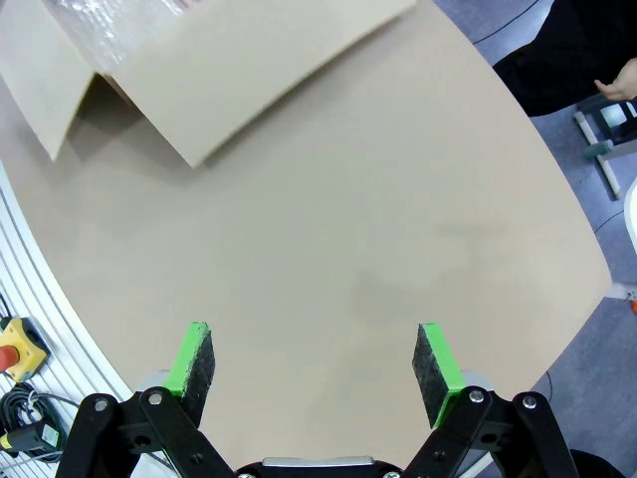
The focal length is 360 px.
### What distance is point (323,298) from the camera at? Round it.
37 centimeters

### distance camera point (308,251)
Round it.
37 centimeters

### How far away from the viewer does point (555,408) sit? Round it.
135 centimeters

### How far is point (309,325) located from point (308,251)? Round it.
8 centimeters

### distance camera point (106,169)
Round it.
35 centimeters

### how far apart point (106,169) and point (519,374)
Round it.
56 centimeters

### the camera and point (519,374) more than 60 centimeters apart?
no

